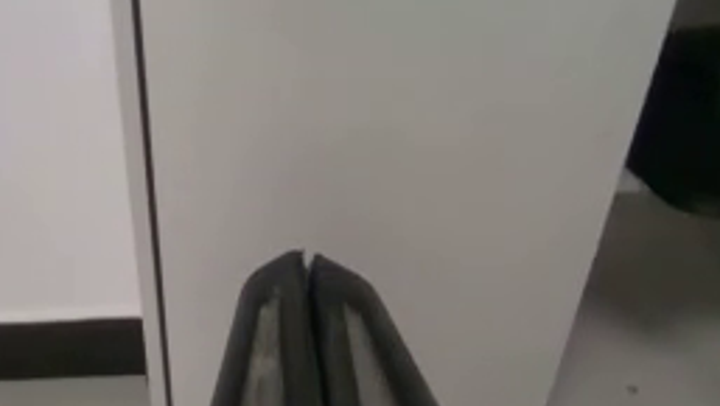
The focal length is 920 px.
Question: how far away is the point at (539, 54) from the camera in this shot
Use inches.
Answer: around 15.8 inches

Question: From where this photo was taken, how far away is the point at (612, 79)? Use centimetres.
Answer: around 41.5 centimetres

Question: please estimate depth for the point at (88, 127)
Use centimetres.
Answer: around 62.4 centimetres

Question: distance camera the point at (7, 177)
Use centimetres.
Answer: around 63.2 centimetres

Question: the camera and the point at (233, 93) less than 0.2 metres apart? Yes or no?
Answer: no

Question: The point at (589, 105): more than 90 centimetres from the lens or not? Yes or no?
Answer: no

